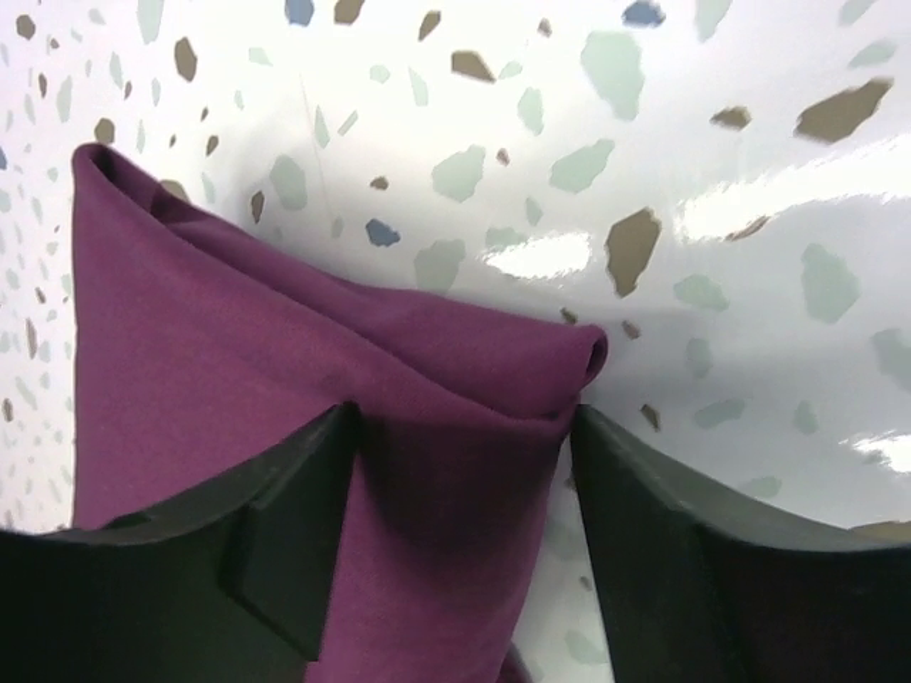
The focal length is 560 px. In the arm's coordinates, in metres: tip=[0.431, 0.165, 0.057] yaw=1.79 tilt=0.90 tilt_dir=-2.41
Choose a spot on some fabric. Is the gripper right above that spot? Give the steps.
Fabric: pixel (217, 342)
Spot straight below the gripper: (461, 417)
Error right in the picture ≈ -0.065 m
Error up in the picture ≈ 0.018 m
Picture right, in the arm's axes = (cos(yaw), sin(yaw)) = (cos(1.79), sin(1.79)) = (-0.217, 0.976)
Picture up, in the arm's axes = (-sin(yaw), cos(yaw)) = (-0.976, -0.217)
Move = error right × picture right + error up × picture up = -0.065 × (-0.217, 0.976) + 0.018 × (-0.976, -0.217) = (-0.003, -0.067) m
New position = tip + move = (0.431, 0.165) + (-0.003, -0.067) = (0.428, 0.098) m
Distance to move = √((-0.003)² + (-0.067)²) = 0.067 m
Lined up (within 0.02 m)? 0.067 ≥ 0.02, so no
